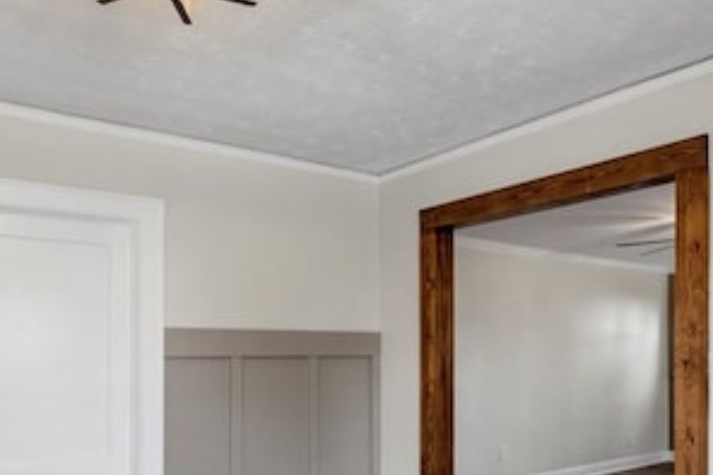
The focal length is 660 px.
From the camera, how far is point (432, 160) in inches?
148

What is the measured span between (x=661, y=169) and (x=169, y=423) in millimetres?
2430

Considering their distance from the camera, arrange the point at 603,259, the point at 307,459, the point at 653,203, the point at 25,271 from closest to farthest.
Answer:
the point at 25,271 < the point at 307,459 < the point at 653,203 < the point at 603,259

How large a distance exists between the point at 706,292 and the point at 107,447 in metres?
2.66

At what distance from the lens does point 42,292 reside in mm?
2944

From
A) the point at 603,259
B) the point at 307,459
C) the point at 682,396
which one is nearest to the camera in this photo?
the point at 682,396

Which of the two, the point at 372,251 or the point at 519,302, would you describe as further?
the point at 519,302

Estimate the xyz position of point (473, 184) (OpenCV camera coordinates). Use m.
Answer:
(0.60, -0.25, 3.51)

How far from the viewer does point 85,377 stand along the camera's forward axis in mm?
3006

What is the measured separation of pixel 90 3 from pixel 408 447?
8.71 feet

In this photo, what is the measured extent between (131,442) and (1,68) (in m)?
1.68

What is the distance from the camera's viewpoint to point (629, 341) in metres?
7.81

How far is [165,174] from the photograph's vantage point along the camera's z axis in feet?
10.9

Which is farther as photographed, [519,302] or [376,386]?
[519,302]

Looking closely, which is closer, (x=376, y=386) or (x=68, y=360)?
(x=68, y=360)

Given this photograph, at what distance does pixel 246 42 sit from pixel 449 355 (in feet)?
6.48

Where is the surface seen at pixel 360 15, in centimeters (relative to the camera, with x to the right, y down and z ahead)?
(1, -68, 224)

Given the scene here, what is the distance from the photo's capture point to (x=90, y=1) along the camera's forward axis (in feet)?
7.11

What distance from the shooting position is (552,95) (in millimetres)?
2908

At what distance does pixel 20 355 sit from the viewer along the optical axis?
285 centimetres

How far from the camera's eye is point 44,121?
9.96 feet

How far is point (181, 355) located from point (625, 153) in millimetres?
2191

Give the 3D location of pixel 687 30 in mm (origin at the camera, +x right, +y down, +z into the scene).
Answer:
(1096, -662, 2358)
